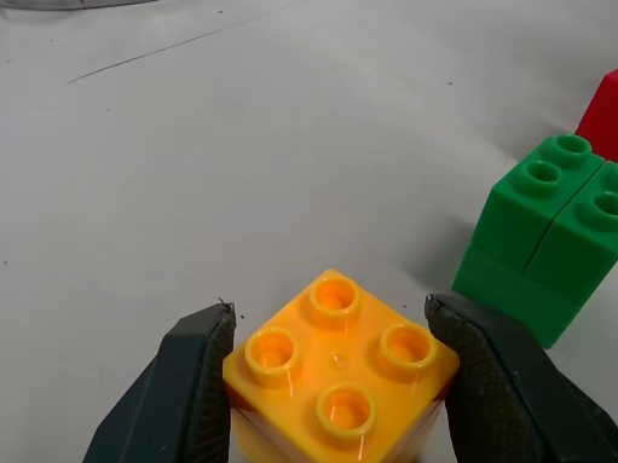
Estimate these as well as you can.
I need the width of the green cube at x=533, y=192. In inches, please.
0.6 in
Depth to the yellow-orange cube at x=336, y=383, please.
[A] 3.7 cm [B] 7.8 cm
B
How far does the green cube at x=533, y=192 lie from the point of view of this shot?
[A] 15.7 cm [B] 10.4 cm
B
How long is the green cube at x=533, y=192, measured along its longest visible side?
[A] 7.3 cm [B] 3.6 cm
B
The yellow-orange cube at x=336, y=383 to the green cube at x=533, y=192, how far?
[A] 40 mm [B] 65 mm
B
